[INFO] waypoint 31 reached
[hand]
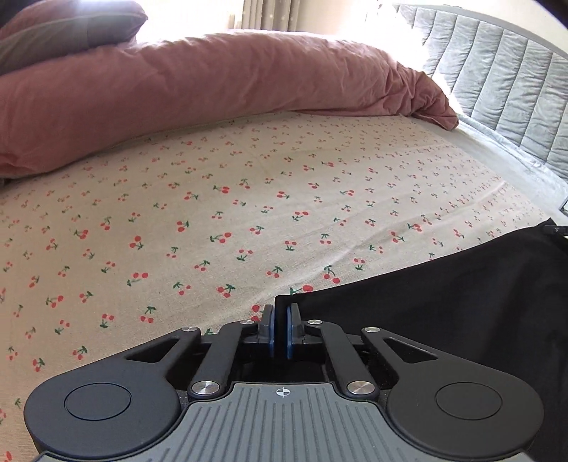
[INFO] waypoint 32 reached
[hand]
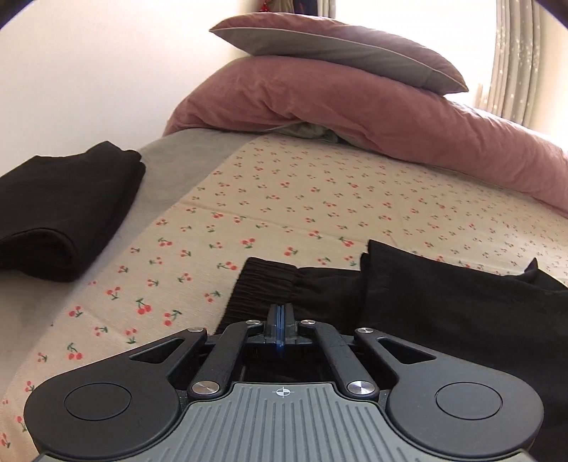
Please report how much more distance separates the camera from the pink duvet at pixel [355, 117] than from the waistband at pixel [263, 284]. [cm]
Around 33 centimeters
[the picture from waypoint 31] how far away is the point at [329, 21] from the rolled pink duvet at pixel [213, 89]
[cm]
Around 208 centimeters
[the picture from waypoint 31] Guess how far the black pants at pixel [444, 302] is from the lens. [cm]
Around 16 centimeters
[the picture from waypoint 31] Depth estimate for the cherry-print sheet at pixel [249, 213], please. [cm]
Around 25 centimeters
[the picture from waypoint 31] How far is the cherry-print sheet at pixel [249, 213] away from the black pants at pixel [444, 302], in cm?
Around 18 centimeters
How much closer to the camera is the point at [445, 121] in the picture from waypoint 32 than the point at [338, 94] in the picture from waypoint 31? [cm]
7 centimeters
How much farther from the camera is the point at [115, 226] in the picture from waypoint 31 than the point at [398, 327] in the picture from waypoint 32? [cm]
6 centimeters
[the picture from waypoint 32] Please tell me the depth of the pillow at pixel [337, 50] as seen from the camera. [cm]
Around 52 centimeters
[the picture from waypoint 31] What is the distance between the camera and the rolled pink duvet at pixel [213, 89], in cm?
Around 36 centimeters
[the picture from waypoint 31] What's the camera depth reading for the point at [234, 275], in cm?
Around 19 centimeters
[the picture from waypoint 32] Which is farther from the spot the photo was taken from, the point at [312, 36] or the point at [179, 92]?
The point at [179, 92]
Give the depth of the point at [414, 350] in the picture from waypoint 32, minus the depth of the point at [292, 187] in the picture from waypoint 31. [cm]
-22 centimeters
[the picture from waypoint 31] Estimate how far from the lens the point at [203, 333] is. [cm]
Around 15 centimeters
